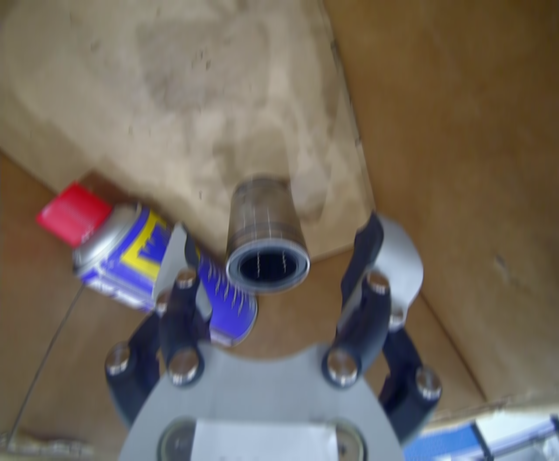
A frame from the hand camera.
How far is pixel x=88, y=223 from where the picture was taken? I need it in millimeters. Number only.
128
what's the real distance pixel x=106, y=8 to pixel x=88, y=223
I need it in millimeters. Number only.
121
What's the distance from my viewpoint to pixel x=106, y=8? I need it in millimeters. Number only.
96
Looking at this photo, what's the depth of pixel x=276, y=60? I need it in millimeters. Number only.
118
